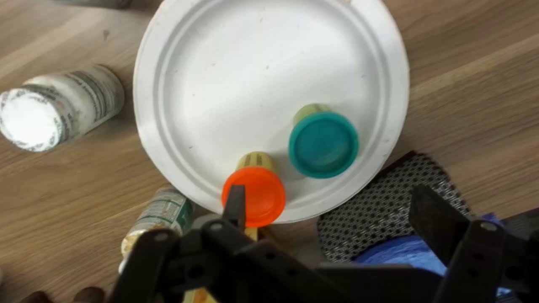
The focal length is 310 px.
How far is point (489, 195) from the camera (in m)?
0.304
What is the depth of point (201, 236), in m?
0.112
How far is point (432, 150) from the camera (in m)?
0.284
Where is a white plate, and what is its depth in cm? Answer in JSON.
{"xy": [261, 76], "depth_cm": 25.5}
